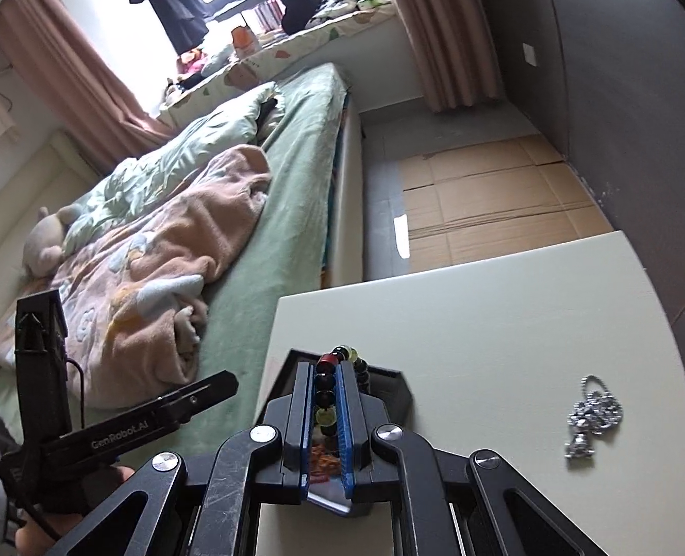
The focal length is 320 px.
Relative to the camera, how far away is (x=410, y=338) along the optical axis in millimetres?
290

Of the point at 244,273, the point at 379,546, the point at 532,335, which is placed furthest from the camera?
the point at 244,273

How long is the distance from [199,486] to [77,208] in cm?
158.5

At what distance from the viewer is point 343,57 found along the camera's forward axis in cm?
129.1

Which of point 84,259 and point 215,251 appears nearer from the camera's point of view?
point 215,251

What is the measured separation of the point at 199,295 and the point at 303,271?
162mm

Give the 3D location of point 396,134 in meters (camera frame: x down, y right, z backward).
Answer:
(-0.703, 0.269, -1.431)

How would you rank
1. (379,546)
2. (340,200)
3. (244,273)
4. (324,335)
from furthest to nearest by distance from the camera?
1. (340,200)
2. (244,273)
3. (324,335)
4. (379,546)

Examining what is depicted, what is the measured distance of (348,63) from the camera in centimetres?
131.6

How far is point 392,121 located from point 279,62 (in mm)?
667

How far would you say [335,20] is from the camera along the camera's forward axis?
1149mm

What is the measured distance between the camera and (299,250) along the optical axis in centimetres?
48.6

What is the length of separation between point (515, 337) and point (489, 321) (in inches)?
1.17

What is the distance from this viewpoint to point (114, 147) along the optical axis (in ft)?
5.061

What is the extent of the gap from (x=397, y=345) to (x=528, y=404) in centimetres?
13.4

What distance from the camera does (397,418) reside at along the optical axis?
220mm

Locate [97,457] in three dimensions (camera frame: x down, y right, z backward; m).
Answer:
(0.082, -0.111, -0.095)

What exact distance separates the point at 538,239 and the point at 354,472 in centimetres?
92.2

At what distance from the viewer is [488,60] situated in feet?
3.661

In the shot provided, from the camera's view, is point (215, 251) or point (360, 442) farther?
point (215, 251)

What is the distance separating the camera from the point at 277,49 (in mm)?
1261

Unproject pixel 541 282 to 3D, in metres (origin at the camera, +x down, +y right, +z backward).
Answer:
(0.003, 0.195, -0.266)

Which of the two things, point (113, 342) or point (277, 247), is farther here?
point (277, 247)
